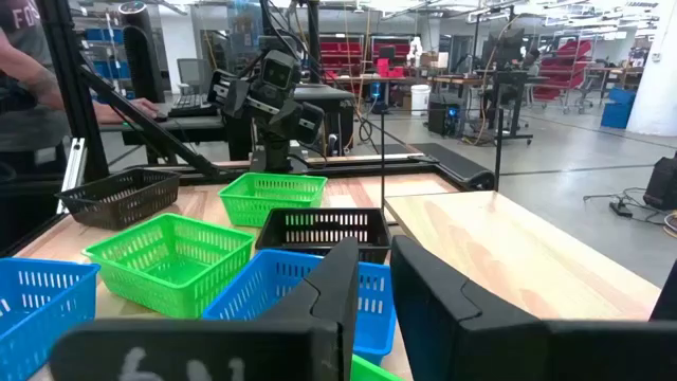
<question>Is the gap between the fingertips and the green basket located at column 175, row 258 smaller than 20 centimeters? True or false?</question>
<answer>false</answer>
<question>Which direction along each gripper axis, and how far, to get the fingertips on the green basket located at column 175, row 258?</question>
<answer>left by 23.4 centimeters / down by 18.9 centimeters / forward by 29.9 centimeters</answer>
